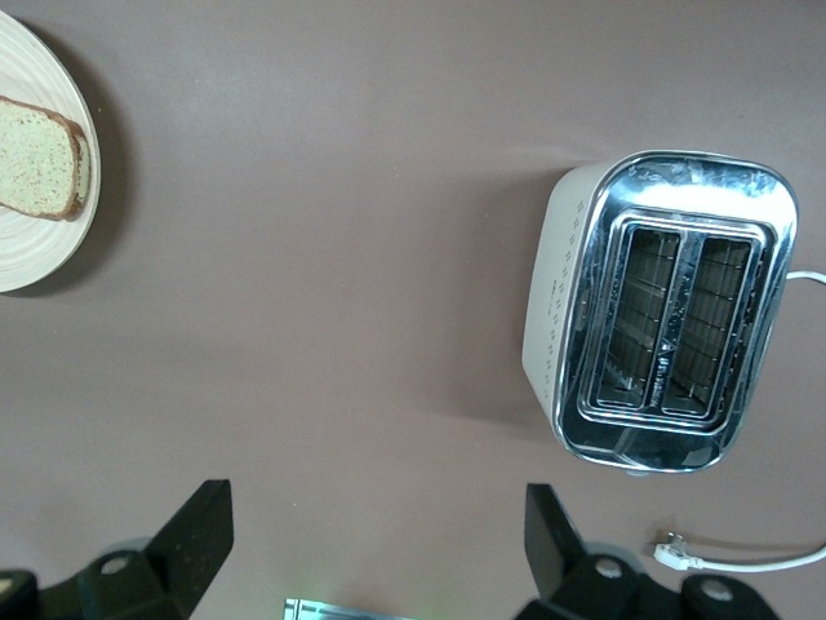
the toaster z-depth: 377mm
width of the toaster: 207mm
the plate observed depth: 553mm
